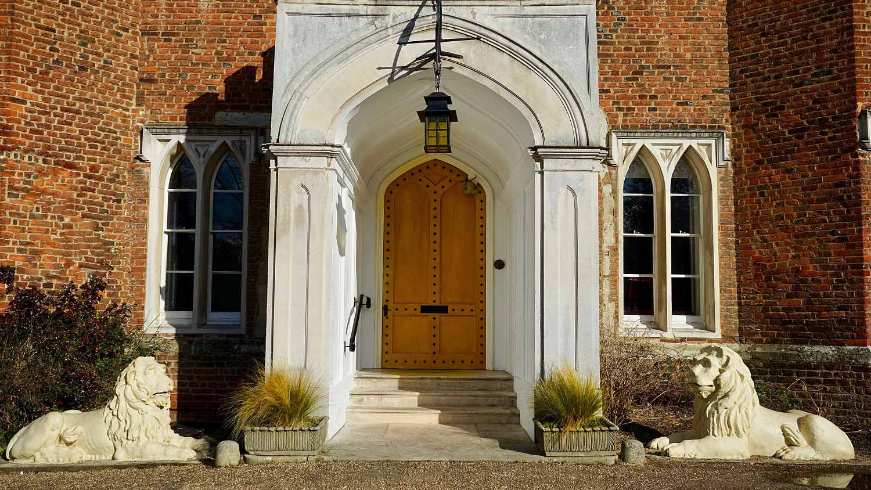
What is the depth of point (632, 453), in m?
6.22
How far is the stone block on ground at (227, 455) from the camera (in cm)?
614.8
